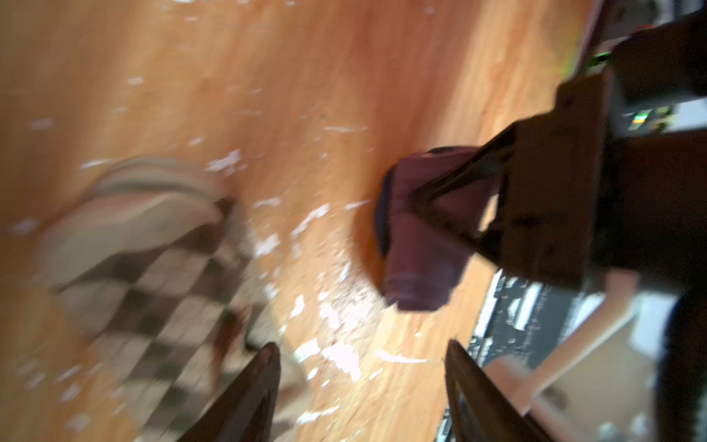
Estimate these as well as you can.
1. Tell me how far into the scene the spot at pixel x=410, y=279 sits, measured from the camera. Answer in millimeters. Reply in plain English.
From where the picture was taken, the spot at pixel x=410, y=279 is about 155 mm away.
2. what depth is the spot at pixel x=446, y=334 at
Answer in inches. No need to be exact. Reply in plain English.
The distance between the lens and the spot at pixel x=446, y=334 is 9 in.
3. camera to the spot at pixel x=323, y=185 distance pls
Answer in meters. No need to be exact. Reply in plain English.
Looking through the camera, the spot at pixel x=323, y=185 is about 0.17 m away.
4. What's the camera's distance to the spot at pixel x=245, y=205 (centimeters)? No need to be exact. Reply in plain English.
The spot at pixel x=245, y=205 has a depth from the camera of 16 cm.
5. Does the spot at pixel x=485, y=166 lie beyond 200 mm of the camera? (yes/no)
no
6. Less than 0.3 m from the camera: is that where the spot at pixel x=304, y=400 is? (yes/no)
yes
